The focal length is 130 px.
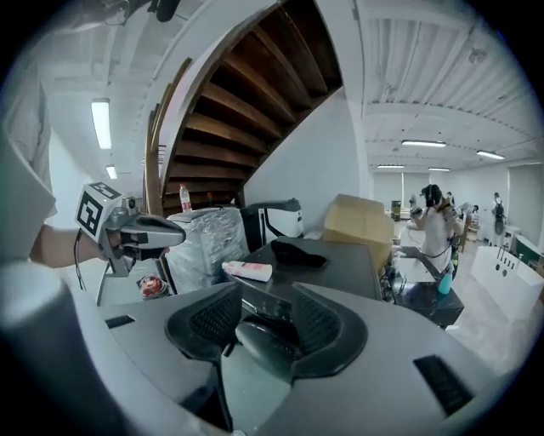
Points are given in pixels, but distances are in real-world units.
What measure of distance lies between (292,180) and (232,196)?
1.124 metres

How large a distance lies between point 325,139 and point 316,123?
24.4cm

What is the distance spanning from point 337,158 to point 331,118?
0.514 metres

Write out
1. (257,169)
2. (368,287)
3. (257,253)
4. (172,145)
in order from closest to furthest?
(368,287), (257,253), (172,145), (257,169)

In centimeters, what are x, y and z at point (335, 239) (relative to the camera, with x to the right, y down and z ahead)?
(50.6, 17.1, 94.8)

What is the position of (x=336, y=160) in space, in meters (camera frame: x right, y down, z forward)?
(0.792, -0.700, 1.398)

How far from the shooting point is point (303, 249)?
2.184ft

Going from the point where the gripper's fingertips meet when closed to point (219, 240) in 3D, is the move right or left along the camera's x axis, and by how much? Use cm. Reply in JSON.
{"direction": "left", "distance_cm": 33.9}

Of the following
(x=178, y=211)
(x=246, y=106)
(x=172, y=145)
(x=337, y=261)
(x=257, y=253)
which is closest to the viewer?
(x=337, y=261)

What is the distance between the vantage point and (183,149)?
93.9cm

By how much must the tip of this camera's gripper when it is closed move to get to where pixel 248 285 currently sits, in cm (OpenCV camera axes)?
(-7.4, 19.1, 32.3)

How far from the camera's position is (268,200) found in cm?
196.0

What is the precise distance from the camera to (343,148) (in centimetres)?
132.0

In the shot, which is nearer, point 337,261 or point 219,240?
point 337,261

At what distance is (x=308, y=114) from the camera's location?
1309mm

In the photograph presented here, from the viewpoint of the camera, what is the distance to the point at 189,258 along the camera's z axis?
29.36 inches

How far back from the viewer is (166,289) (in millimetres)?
1013

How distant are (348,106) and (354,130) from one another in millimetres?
332

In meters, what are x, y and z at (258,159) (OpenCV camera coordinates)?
(-0.182, -0.857, 1.794)

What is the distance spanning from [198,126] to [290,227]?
4.178ft

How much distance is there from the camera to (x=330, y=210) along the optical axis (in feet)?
3.450

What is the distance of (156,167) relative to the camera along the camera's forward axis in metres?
1.080

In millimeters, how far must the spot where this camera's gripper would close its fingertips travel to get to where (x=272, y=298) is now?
330

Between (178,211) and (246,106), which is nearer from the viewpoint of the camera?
(246,106)

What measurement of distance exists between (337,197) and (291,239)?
998 mm

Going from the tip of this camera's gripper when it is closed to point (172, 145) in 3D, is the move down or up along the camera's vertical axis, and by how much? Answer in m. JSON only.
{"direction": "up", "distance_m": 0.646}

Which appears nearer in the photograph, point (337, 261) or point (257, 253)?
point (337, 261)
